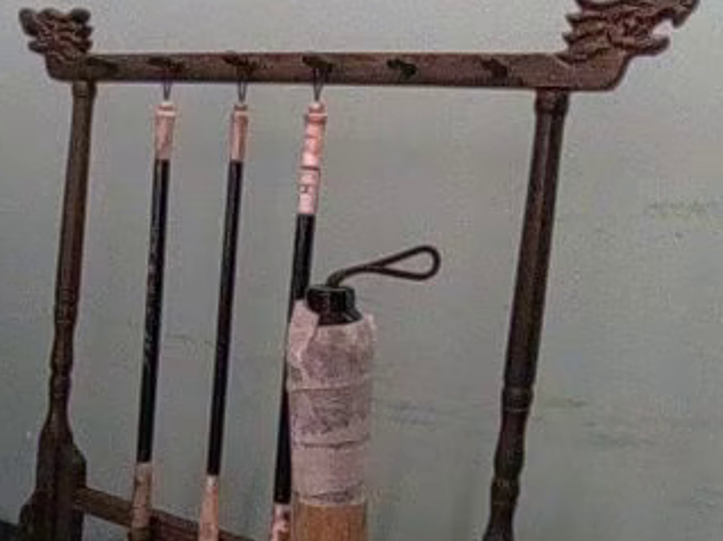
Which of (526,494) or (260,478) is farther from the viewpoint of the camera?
(260,478)

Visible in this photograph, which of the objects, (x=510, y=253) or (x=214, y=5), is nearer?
(x=510, y=253)

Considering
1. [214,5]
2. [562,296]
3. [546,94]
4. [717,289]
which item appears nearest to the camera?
[546,94]

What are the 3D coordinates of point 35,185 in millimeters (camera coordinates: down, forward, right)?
(-65, 665, -249)

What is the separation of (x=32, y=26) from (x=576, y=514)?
1.301 ft

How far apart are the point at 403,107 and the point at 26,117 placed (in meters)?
0.315

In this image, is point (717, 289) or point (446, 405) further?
point (446, 405)

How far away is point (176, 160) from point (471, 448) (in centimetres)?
27.1

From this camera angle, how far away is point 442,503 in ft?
1.710

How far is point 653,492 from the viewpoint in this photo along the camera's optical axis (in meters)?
0.467

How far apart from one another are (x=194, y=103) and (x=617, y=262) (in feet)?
0.954

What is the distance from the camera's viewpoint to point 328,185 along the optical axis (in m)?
0.544

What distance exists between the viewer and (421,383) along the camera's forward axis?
0.523 metres

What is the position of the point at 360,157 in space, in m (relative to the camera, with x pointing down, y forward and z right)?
(-0.066, 0.533, -0.001)

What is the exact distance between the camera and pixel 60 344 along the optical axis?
47.8cm

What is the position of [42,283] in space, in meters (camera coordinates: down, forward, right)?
(0.010, 0.668, -0.245)

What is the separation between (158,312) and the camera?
441 millimetres

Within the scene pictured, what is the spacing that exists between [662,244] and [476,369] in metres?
0.120

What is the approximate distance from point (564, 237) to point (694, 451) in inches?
4.91

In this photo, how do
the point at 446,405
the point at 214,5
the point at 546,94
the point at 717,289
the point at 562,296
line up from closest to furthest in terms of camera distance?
the point at 546,94 → the point at 717,289 → the point at 562,296 → the point at 446,405 → the point at 214,5

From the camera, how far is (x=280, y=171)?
560 millimetres

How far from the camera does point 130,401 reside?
0.627m

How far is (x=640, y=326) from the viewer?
1.528 feet
